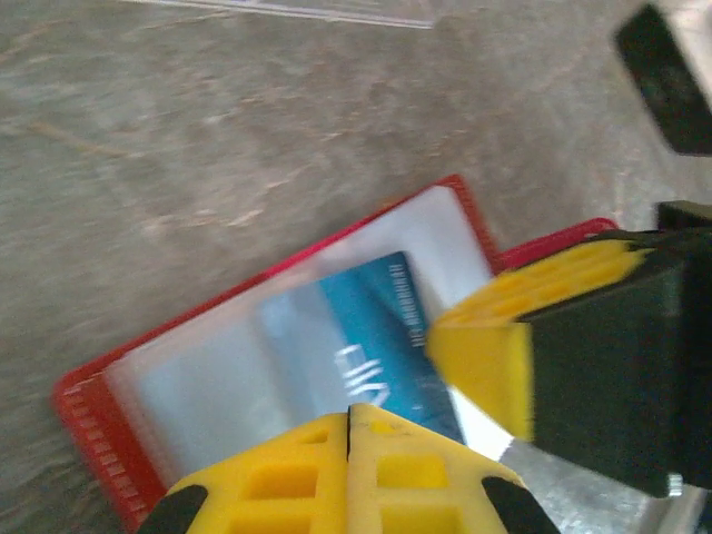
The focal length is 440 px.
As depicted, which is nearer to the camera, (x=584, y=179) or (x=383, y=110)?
(x=383, y=110)

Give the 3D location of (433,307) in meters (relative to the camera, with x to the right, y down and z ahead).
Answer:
(0.029, 0.014, 0.155)

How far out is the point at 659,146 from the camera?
36.7 cm

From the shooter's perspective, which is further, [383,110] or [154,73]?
[383,110]

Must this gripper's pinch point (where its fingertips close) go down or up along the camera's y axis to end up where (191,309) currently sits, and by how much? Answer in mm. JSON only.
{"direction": "up", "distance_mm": 24}

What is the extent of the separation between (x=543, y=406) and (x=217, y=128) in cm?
12.0

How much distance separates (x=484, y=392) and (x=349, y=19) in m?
0.15

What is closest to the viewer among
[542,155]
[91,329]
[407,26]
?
[91,329]

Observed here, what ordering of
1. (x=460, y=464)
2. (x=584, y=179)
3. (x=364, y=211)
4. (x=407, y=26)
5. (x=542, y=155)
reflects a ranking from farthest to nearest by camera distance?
1. (x=584, y=179)
2. (x=542, y=155)
3. (x=407, y=26)
4. (x=364, y=211)
5. (x=460, y=464)

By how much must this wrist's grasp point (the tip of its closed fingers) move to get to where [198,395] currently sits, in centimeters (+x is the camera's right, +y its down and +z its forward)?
(-3.8, -0.3, 1.3)

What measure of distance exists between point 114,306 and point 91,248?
0.049ft

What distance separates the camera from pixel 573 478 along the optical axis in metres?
0.20

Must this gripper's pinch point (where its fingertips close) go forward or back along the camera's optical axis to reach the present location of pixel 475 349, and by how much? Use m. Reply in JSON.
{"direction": "forward", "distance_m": 0.028}

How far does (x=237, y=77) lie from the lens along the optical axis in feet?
0.46

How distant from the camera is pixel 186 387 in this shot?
0.11 m

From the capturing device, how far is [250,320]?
0.384 feet

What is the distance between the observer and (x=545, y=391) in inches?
4.32

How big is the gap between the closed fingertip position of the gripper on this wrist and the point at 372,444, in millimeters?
22

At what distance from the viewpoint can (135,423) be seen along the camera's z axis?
0.331 feet

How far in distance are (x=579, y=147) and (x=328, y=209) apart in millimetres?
205

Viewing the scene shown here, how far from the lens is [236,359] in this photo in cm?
11.3

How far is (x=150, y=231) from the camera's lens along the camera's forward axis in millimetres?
114

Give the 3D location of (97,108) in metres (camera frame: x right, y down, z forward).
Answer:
(-0.066, -0.042, 0.113)

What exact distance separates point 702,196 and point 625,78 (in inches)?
5.86

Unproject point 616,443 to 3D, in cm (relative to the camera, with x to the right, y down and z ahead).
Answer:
(6.6, 4.3, 10.7)

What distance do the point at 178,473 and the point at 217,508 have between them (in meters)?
0.05

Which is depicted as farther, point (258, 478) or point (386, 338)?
point (386, 338)
